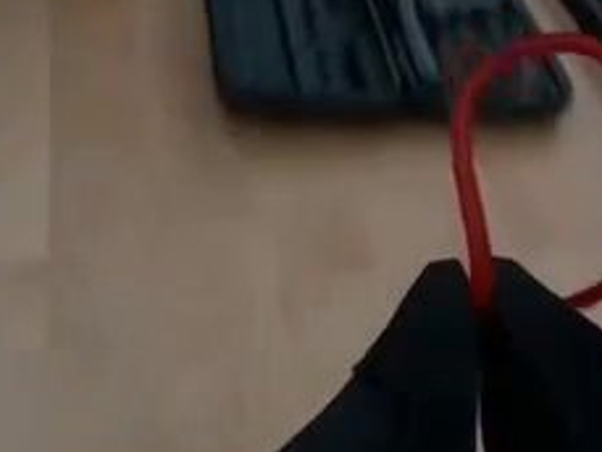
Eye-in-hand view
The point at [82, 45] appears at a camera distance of 44 centimeters.
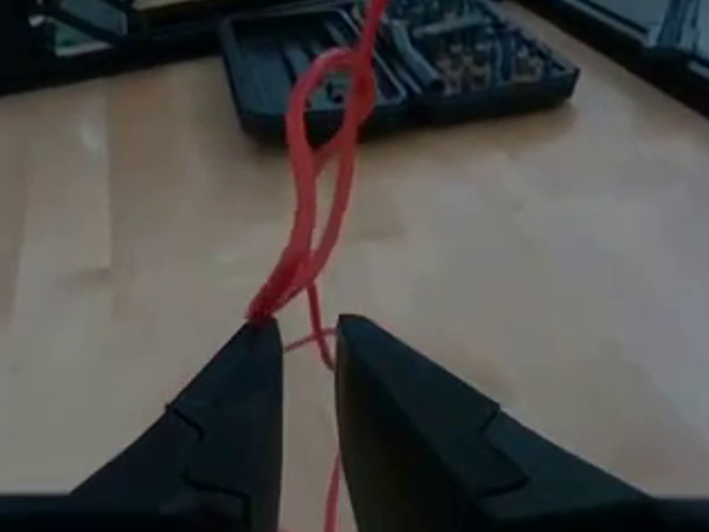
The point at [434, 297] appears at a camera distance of 29 centimeters.
